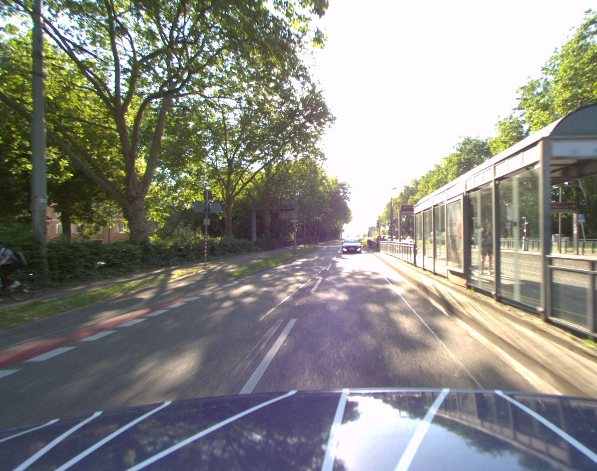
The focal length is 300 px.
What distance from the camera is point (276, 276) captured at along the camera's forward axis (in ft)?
44.3

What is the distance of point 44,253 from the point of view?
10629 millimetres

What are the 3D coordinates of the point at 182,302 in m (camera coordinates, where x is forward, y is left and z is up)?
(8.86, 3.11, -1.86)

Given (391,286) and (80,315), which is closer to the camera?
(80,315)

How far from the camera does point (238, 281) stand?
12465 millimetres

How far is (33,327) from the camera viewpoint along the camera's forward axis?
6805mm

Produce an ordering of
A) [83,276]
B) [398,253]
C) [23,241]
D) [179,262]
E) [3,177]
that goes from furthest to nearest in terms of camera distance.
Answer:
[3,177]
[179,262]
[398,253]
[83,276]
[23,241]

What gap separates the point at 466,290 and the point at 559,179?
2.97 metres

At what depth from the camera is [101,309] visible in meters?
8.11

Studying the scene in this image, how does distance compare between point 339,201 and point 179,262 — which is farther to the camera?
point 339,201

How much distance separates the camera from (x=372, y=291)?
8.82m

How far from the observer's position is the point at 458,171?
154ft

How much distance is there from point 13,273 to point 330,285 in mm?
8214

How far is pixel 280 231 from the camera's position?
1553 inches

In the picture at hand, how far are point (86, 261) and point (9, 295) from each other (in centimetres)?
374

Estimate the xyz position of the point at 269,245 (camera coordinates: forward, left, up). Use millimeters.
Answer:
(35013, 2969, -1230)

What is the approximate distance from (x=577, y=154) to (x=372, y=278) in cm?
823

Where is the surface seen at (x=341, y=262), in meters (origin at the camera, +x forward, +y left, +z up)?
(19.07, -2.95, -1.74)

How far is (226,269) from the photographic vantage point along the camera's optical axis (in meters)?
16.0

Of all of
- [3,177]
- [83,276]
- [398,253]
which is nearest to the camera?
[83,276]

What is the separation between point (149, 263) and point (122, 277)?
1925 mm

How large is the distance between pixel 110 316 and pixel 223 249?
1572 cm
